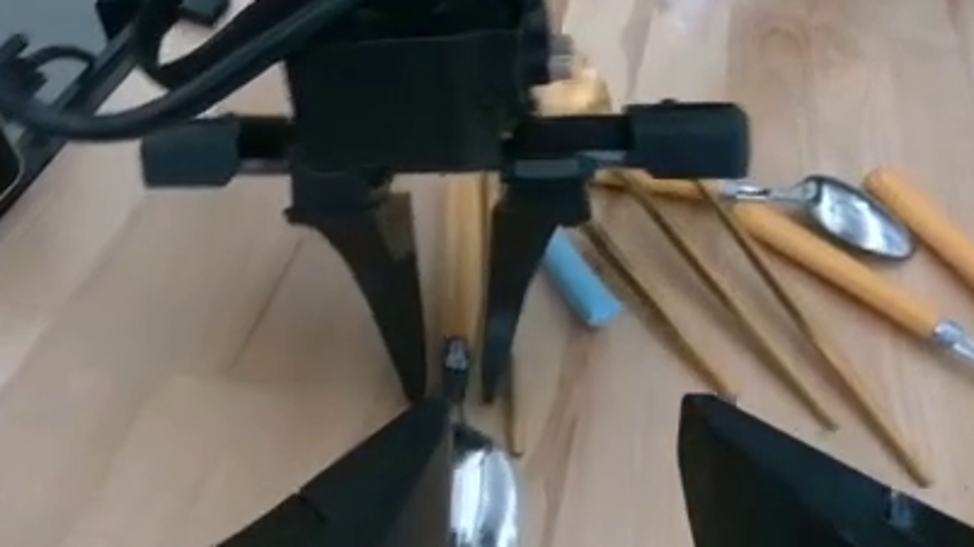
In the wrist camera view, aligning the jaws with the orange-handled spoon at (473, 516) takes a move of 0.016 m left and 0.096 m down.
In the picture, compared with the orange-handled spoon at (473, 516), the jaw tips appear higher.
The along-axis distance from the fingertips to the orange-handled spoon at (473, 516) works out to 0.106 m.
